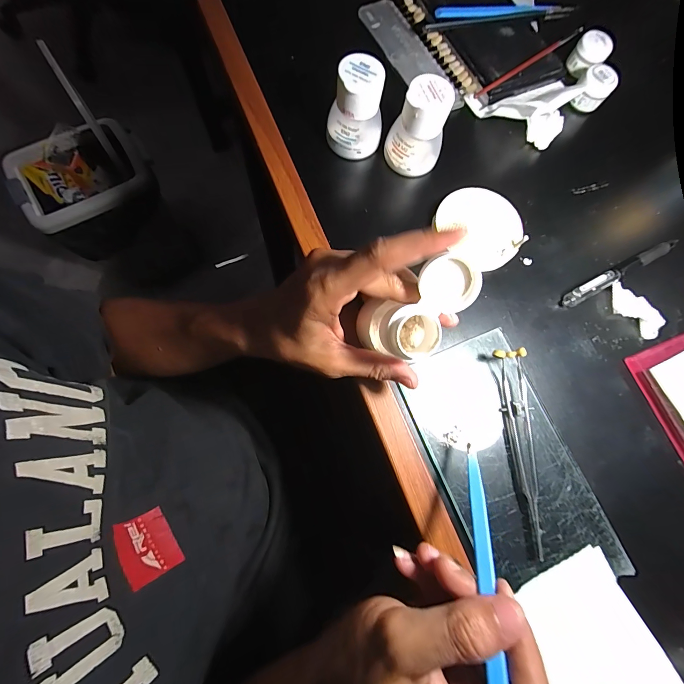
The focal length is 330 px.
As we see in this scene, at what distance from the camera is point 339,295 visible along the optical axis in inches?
7.70

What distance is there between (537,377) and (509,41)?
340mm

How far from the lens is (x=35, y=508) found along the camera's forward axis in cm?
17.9

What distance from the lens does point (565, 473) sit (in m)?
0.250

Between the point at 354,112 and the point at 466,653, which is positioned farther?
the point at 354,112

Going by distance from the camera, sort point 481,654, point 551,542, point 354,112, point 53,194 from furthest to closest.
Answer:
point 53,194, point 354,112, point 551,542, point 481,654

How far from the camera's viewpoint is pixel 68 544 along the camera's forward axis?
193 mm

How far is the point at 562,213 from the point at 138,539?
467 mm

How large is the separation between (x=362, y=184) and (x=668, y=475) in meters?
0.367

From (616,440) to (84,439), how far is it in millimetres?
405

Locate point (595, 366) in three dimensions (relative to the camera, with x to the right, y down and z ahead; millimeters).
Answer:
(216, 21, 278)

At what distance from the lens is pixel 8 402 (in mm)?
194

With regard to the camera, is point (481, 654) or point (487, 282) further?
point (487, 282)

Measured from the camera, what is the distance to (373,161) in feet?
1.035

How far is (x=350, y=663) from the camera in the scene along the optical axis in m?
0.175

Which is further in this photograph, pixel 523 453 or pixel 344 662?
pixel 523 453

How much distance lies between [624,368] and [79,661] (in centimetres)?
42.0

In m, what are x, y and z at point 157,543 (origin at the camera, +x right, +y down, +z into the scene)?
(-0.149, 0.163, 0.264)

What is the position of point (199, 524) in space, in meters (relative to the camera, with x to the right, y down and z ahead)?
(-0.128, 0.163, 0.293)

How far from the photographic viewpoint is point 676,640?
9.19 inches

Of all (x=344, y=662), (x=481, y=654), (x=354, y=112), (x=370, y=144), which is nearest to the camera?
(x=481, y=654)

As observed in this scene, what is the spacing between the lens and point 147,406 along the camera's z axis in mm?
324

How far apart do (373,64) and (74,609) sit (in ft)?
1.353
